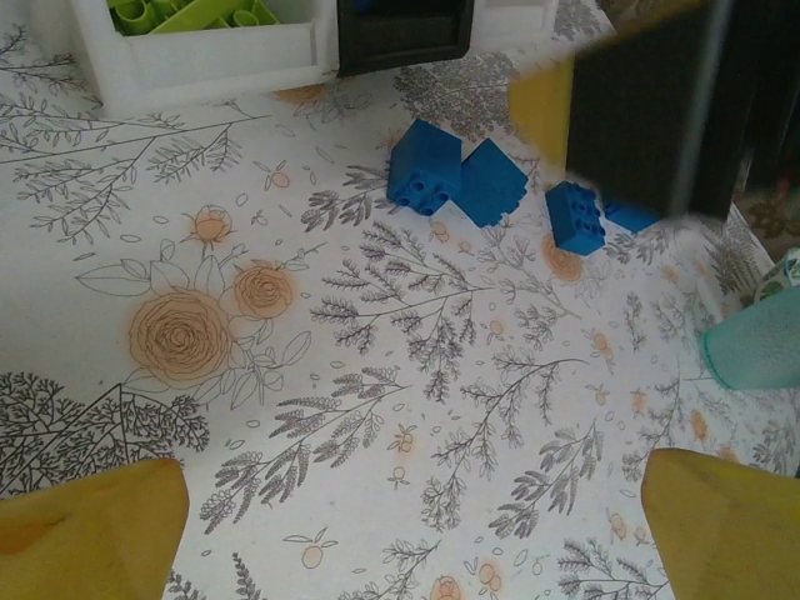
[request] Toward which side edge of the image should the blue brick near x=493, y=181 be moved to line up with the gripper?
[reply] left
[request] Given the location of the black container near x=384, y=34, what camera-frame translation (left/right, up/down, forward/back) would bring the blue lego near x=426, y=156 to it?
[reply] left by 24 mm, up by 74 mm, forward by 8 mm
[request] Moving the white container near x=143, y=74 horizontally to reach the black container near x=384, y=34: right or left?
[reply] right
[request] To get the blue brick near x=493, y=181 to the white container near x=143, y=74, which way does it have to go in the frame: down or up?
[reply] up
[request] Moving the white container near x=143, y=74 so it sits at the blue brick near x=493, y=181: farther from the camera, or closer to the camera?
[reply] farther
